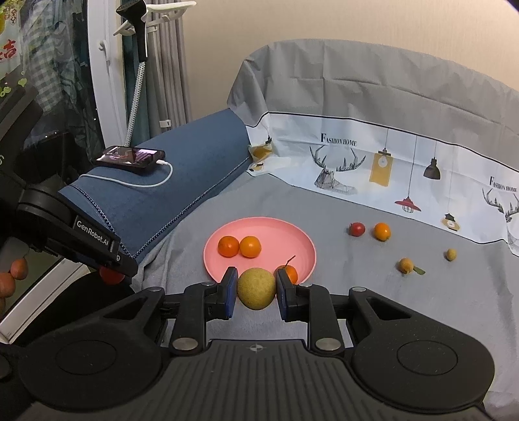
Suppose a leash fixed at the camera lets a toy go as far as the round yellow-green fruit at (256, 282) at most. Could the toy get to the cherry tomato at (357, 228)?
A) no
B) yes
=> A
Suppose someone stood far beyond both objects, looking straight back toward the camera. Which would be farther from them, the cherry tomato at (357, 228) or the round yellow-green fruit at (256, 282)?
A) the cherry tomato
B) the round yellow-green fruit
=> B
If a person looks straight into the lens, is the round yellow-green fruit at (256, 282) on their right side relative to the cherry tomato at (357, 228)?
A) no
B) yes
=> B
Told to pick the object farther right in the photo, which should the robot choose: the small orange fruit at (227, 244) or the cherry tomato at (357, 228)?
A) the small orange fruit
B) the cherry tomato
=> B
